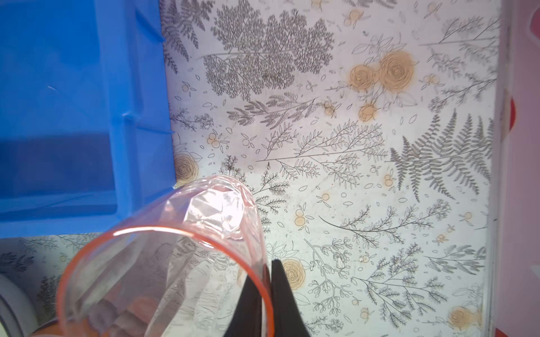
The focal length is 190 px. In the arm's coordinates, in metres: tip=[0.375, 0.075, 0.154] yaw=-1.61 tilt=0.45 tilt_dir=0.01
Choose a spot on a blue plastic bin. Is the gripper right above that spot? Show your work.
Blue plastic bin: at (87, 164)
Where the gripper would land: (267, 204)
Error right in the picture ~ -0.217 m
Error up in the picture ~ 0.048 m
Picture right, in the arm's axes = (cos(yaw), sin(yaw)) = (cos(-1.61), sin(-1.61)) = (-0.039, -0.999)
Picture up, in the arm's axes = (-sin(yaw), cos(yaw)) = (0.999, -0.039)
Move = error right * picture right + error up * picture up = -0.217 * (-0.039, -0.999) + 0.048 * (0.999, -0.039) = (0.056, 0.215) m
Target = tip + move = (0.375, 0.075) + (0.056, 0.215) = (0.431, 0.290) m
Distance to move = sqrt(0.056**2 + 0.215**2) = 0.222 m
Lined up (within 0.02 m)? 0.222 >= 0.02, so no
